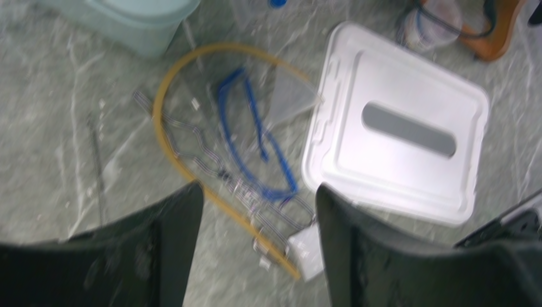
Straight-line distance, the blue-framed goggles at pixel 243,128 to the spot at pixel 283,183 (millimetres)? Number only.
77

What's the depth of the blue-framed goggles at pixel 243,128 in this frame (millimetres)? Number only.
303

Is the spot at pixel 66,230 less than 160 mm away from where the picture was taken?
Nope.

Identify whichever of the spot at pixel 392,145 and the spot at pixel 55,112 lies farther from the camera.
spot at pixel 392,145

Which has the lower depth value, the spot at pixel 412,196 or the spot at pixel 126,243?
spot at pixel 126,243

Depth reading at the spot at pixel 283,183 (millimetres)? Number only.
318

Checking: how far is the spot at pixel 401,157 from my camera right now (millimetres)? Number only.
360

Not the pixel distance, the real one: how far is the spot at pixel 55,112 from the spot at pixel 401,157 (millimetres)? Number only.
385

